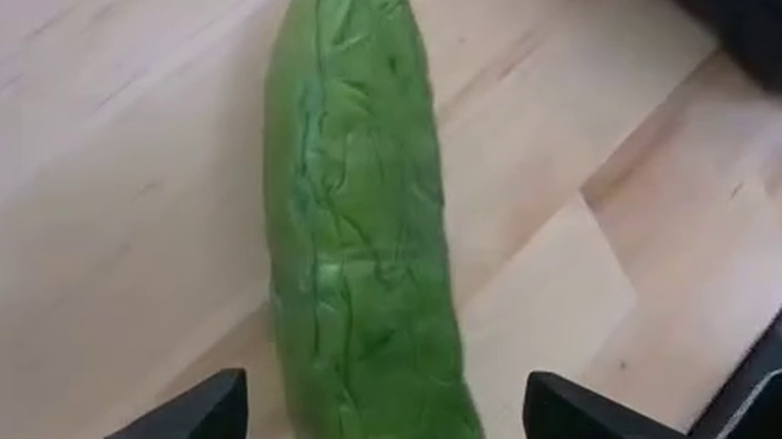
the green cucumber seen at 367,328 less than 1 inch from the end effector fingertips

yes

